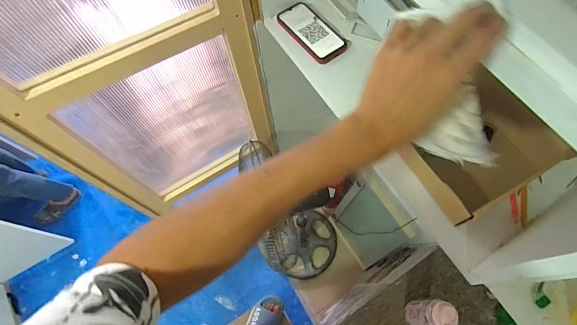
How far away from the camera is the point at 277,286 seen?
2.035 meters

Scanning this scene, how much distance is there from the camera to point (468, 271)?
1.664 ft

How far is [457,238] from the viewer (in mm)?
547

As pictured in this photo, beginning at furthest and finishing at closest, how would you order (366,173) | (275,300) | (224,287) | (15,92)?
(224,287), (366,173), (275,300), (15,92)

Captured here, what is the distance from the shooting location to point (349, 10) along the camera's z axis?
740 mm

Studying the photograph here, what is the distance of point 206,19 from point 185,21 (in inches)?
1.72

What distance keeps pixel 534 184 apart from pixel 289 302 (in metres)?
1.676

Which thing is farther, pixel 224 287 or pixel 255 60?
pixel 224 287

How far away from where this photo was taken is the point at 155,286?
267 millimetres

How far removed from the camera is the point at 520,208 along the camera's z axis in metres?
0.544

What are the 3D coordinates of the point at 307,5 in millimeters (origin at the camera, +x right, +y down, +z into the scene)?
(46, -363, 750)

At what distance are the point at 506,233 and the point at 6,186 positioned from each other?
2360 millimetres

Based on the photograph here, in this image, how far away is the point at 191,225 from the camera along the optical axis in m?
0.277

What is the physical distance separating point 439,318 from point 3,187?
2242mm

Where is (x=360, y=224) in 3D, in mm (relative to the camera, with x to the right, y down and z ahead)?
(455, 380, 1993)

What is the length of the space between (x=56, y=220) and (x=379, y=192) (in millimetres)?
2230

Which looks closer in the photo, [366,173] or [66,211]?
[366,173]

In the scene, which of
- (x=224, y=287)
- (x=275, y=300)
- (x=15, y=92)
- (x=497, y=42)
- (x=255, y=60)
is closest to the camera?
(x=497, y=42)

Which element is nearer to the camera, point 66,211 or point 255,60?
point 255,60

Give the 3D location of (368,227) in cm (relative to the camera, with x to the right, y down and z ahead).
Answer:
(49.5, 39.8, 196.8)

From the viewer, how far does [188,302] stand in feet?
6.981

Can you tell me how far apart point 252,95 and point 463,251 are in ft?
2.366

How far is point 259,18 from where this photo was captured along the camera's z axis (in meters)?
0.769
